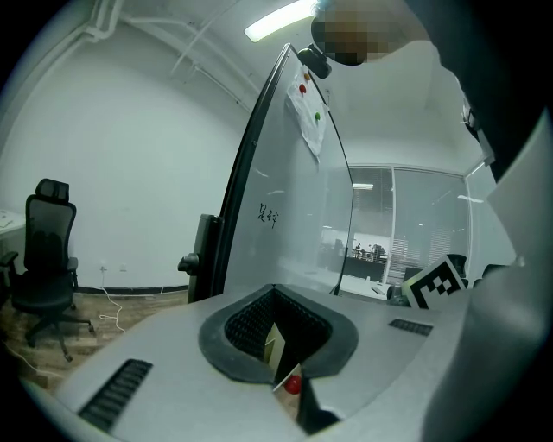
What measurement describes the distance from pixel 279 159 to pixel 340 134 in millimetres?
2623

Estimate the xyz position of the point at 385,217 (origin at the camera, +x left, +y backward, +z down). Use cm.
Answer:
(-146.9, -139.8, -4.1)

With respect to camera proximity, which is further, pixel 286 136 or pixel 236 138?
pixel 236 138

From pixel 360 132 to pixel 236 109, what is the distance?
7.174 ft

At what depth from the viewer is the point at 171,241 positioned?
1334mm

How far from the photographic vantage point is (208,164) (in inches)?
62.72

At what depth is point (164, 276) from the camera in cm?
126.0

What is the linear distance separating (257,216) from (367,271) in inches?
71.77

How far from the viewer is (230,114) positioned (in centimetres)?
169.9

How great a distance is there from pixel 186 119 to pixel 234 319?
2.134m

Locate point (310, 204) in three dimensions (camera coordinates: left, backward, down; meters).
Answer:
(-0.093, -0.320, -0.043)

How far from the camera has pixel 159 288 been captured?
1195 millimetres

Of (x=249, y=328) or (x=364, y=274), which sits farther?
(x=364, y=274)

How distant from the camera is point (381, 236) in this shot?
1386 mm

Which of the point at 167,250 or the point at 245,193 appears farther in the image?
the point at 167,250

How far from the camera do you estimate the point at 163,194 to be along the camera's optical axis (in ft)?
4.027

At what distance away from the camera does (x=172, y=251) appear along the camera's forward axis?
4.412ft

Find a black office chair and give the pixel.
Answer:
(45, 253)
